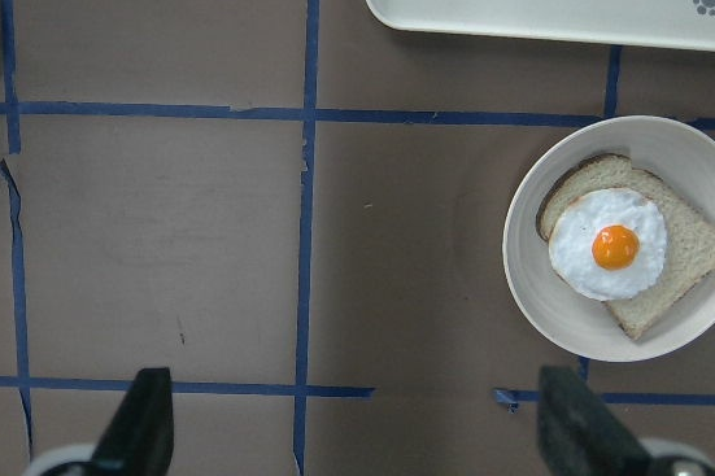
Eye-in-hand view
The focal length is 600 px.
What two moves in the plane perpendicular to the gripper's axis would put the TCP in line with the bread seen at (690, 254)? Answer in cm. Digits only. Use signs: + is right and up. (29.3, -4.8)
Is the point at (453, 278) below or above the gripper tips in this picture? above
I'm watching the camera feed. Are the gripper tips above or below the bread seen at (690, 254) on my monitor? below
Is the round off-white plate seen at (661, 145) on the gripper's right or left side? right
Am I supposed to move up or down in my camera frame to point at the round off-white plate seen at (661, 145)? up
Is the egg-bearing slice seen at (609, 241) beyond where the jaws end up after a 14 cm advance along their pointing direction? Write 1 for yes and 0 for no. 1
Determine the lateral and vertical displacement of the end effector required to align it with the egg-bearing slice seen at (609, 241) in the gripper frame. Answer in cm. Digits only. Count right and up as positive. (22.2, -3.5)
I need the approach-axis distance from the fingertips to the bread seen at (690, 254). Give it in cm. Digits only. 31.6
